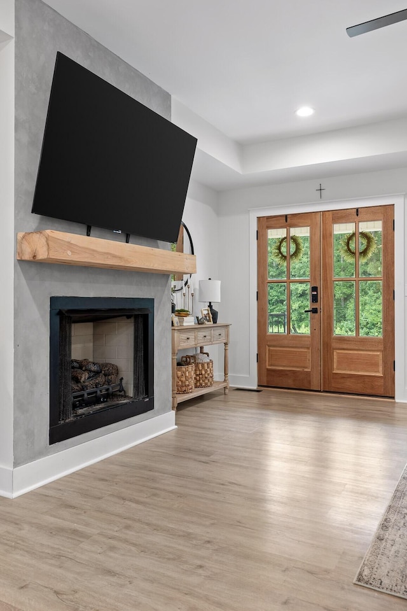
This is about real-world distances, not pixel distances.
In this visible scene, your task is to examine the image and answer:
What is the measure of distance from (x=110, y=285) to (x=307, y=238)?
2.92 meters

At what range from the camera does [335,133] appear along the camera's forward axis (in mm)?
4688

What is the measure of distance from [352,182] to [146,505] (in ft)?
13.4

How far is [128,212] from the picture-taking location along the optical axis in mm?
3189

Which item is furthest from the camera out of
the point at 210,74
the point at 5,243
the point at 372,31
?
the point at 210,74

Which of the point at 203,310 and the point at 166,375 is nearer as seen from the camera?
the point at 166,375

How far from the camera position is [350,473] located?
2.77m

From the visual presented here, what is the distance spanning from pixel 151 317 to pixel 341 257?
8.36 feet

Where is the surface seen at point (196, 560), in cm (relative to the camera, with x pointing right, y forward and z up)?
(-3, 183, -97)

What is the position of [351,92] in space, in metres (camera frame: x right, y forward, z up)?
(1.18, 3.85, 1.70)

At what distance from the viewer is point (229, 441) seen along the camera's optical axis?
342 centimetres

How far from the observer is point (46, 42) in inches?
104

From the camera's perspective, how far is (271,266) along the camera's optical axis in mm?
5602

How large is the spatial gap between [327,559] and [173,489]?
0.93 meters

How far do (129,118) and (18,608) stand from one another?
8.53 ft

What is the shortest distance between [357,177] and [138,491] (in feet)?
13.2

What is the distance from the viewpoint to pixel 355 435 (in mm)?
3582

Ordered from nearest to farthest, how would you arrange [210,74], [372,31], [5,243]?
[5,243]
[372,31]
[210,74]

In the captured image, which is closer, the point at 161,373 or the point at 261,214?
the point at 161,373

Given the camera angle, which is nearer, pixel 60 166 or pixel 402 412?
pixel 60 166

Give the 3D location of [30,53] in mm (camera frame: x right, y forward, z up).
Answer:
(-909, 2535, 1327)

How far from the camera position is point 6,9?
240 cm

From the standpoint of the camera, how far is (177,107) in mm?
4012
